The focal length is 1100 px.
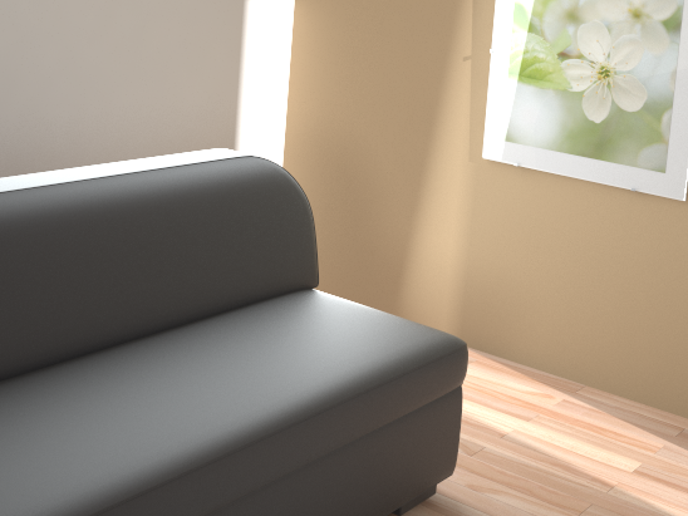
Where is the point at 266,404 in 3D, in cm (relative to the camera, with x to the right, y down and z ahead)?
(-17, 32, 258)

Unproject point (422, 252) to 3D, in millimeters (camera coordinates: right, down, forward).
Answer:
(310, -20, 4411)

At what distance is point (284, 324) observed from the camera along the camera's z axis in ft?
10.1

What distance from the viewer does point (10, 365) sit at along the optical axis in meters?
2.63

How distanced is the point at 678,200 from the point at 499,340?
0.94 metres

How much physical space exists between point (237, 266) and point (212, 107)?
1.38 meters

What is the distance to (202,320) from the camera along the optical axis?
10.1 feet

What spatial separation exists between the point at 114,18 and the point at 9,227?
144 cm

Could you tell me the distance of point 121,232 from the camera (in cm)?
292

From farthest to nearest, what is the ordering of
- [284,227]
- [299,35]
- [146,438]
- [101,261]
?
[299,35] > [284,227] > [101,261] > [146,438]

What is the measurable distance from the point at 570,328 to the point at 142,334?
68.6 inches

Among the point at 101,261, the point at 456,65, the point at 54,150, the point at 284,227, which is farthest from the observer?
the point at 456,65

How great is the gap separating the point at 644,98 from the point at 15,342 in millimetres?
2144

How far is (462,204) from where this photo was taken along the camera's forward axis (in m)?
4.25

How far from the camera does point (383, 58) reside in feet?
14.3

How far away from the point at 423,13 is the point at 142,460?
241cm

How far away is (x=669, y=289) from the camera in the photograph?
3763 millimetres

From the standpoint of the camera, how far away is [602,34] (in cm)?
371

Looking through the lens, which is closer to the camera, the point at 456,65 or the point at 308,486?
the point at 308,486

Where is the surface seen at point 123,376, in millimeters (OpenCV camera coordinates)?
(-501, 263, 2685)

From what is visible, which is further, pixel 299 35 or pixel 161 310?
pixel 299 35

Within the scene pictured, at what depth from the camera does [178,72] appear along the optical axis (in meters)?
4.22

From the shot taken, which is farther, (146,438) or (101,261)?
(101,261)
